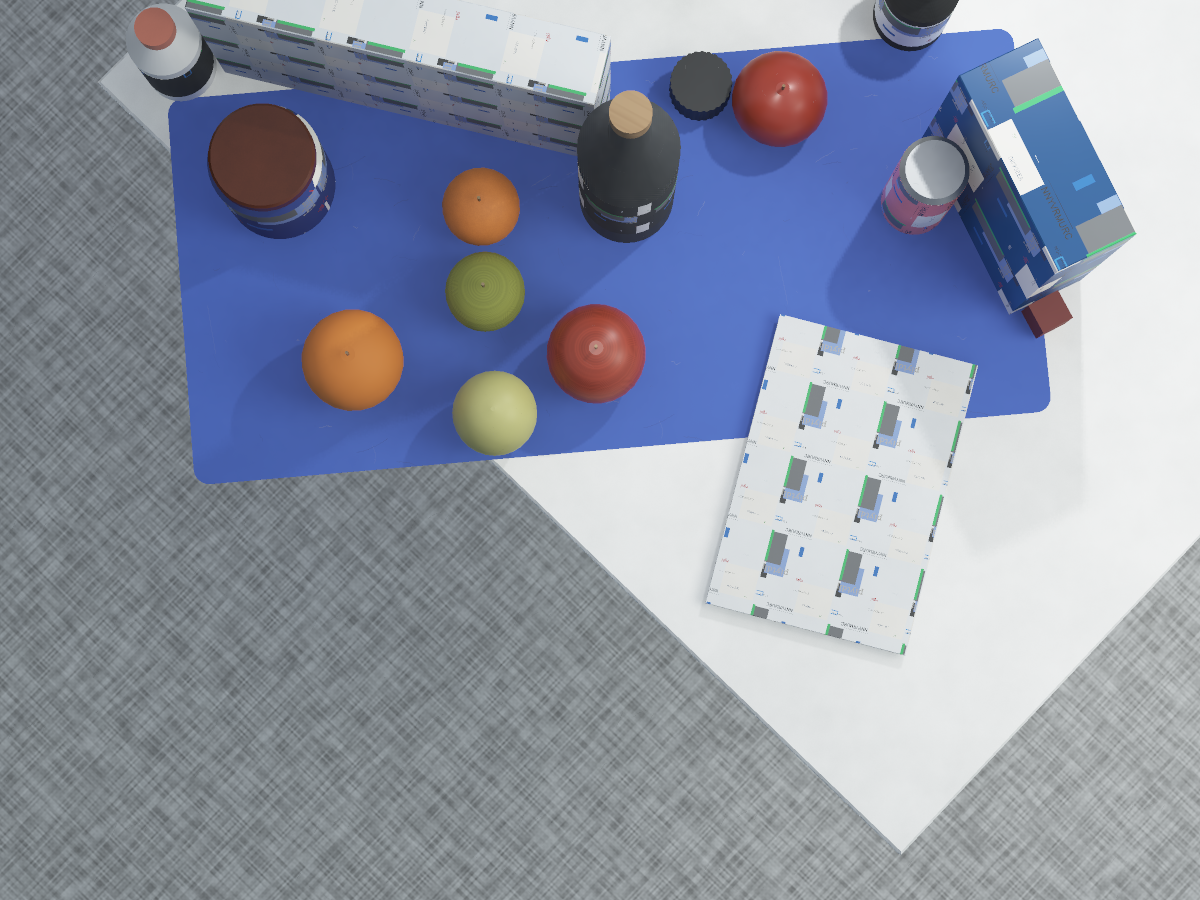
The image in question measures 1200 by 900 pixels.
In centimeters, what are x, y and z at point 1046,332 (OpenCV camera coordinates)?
(35.5, -9.4, 197.0)

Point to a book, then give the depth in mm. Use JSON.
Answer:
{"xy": [842, 484], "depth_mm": 1964}

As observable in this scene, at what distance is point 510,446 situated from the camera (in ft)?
6.33

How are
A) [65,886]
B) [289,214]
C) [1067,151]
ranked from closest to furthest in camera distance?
[1067,151] → [289,214] → [65,886]

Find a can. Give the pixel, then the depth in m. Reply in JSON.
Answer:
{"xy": [924, 185], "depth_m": 1.860}

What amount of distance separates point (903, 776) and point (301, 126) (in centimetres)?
69.0

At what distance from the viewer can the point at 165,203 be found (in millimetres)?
2654

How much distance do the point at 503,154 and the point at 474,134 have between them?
0.03 meters

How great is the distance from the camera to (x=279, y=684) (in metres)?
2.61

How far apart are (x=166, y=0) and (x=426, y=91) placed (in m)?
0.88

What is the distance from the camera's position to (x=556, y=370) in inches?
75.94

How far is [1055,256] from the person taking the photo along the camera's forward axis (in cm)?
177.5

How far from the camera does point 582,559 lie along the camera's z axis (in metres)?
2.62

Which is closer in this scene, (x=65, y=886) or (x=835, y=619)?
(x=835, y=619)

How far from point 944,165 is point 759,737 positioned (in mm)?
907

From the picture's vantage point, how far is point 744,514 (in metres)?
1.96

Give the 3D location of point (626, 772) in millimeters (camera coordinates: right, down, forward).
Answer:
(28, 339, 2599)

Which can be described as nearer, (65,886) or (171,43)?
(171,43)

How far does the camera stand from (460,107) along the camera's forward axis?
192.1 cm
